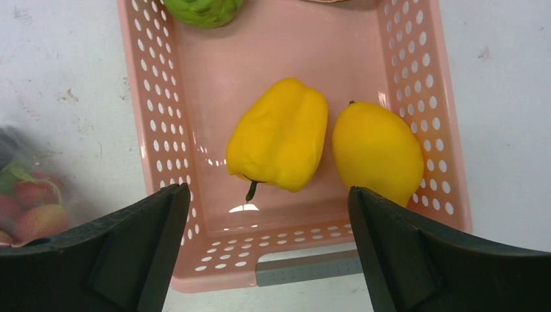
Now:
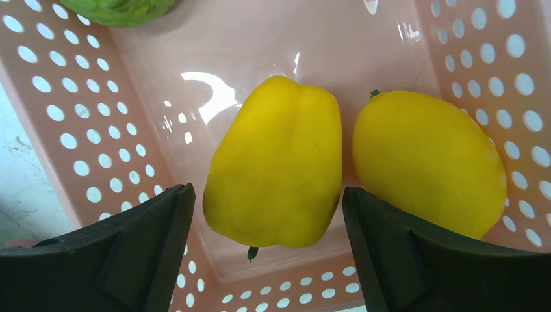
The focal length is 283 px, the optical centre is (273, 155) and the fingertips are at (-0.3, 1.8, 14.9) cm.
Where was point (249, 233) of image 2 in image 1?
[259, 166]
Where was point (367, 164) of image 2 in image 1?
[341, 146]
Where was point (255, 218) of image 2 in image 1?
[266, 155]
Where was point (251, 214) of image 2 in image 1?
[264, 153]
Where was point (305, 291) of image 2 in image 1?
[281, 239]
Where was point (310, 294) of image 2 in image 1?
[285, 240]
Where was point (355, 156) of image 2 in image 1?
[334, 140]
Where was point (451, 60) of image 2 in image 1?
[400, 93]
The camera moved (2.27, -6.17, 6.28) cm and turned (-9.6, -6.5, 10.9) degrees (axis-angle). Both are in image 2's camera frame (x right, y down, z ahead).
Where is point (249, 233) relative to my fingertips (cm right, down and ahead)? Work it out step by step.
In image 1: (259, 166)
Lens distortion: small
With the camera's turn undone = (259, 166) rotated by (9.6, 6.5, -10.9) degrees = (289, 118)
Disparity in y = 118 - 233 = -115 px
Pixels from centre = 118 - 155 = -37 px
Depth = (focal length * move down - pixels from centre * move ahead) / disparity = (283 * (-6.17) - (-37) * 6.28) / (-115) = (-1746.11 - (-232.36)) / (-115) = -1513.75 / (-115) = 13.2 cm
Right of the camera = (x - centre x) * depth / focal length = (249 - 273) * 13.2 / 283 = -1.1 cm
Down from the camera = (y - centre y) * depth / focal length = (233 - 155) * 13.2 / 283 = 3.6 cm
From the fingertips = (right, down, depth) - fingertips = (-1.1, 3.6, 13.2) - (-0.3, 1.8, 14.9) = (-0.8, 1.8, -1.7) cm
Is that point where the fingertips would close? maybe
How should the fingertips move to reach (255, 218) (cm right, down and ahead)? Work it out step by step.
In image 1: (266, 155)
Lens distortion: small
With the camera's turn undone = (266, 155) rotated by (9.6, 6.5, -10.9) degrees = (294, 106)
Disparity in y = 106 - 218 = -112 px
Pixels from centre = 106 - 155 = -49 px
Depth = (focal length * move down - pixels from centre * move ahead) / disparity = (283 * (-6.17) - (-49) * 6.28) / (-112) = (-1746.11 - (-307.72)) / (-112) = -1438.39 / (-112) = 12.8 cm
Right of the camera = (x - centre x) * depth / focal length = (255 - 273) * 12.8 / 283 = -0.8 cm
Down from the camera = (y - centre y) * depth / focal length = (218 - 155) * 12.8 / 283 = 2.8 cm
From the fingertips = (right, down, depth) - fingertips = (-0.8, 2.8, 12.8) - (-0.3, 1.8, 14.9) = (-0.5, 1.0, -2.1) cm
Is that point where the fingertips would close? yes
